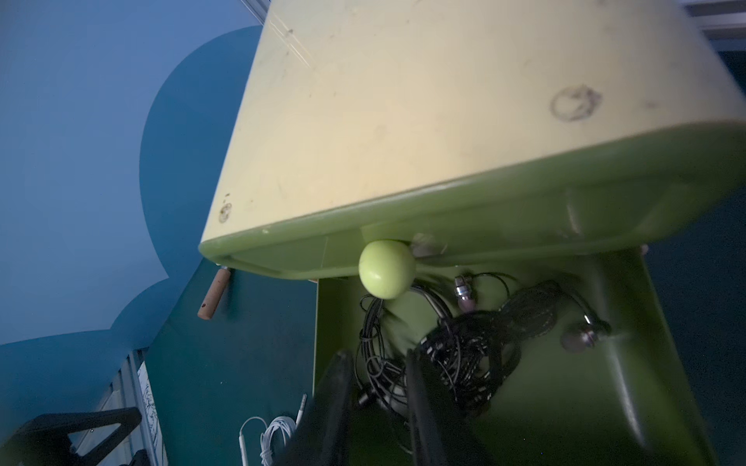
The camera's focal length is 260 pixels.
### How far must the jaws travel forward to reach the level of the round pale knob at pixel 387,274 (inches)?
About 0.7 in.

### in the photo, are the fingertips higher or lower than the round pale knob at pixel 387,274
Lower.

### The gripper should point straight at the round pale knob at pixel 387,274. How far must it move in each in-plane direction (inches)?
Right: 0.2 in / up: 1.0 in.

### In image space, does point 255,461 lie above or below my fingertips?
Below.

